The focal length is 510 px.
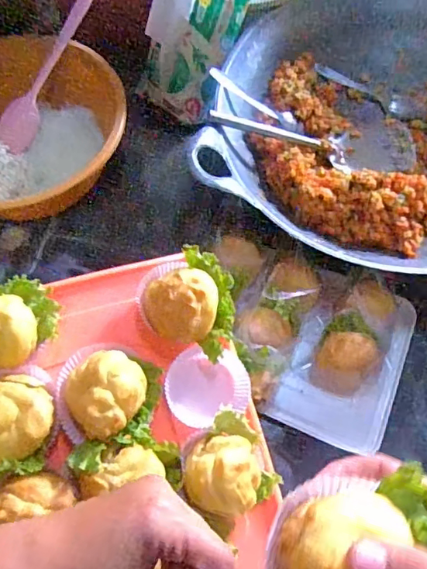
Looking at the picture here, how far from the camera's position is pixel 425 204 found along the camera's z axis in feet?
2.077

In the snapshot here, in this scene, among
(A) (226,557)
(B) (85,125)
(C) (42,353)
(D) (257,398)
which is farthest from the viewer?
(B) (85,125)

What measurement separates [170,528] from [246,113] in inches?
22.12

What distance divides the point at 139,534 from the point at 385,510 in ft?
0.391

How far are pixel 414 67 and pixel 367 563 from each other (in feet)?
2.272

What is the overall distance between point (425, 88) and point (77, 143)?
1.642 ft

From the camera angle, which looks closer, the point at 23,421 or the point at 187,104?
the point at 23,421

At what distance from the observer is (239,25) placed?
2.115 feet

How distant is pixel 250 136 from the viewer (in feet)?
2.224

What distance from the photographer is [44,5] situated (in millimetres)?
692

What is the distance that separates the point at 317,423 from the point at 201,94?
448 millimetres

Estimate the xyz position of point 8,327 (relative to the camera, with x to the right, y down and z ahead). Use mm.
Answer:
(-163, 34, 390)

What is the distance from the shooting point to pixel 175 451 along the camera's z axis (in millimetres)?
419

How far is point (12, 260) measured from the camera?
0.668m

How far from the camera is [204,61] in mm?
659

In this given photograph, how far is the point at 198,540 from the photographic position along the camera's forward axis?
10.49 inches

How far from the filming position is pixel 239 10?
63.1cm

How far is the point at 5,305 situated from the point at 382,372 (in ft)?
1.380

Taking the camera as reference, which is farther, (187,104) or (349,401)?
(187,104)

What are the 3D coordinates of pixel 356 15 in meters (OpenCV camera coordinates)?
(0.204, -0.386, 0.732)

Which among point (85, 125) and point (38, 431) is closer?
point (38, 431)

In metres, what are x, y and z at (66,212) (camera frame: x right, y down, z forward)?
(-0.200, -0.099, 0.669)

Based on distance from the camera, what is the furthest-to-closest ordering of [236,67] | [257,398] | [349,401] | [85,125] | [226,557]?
[85,125] > [236,67] > [349,401] > [257,398] > [226,557]
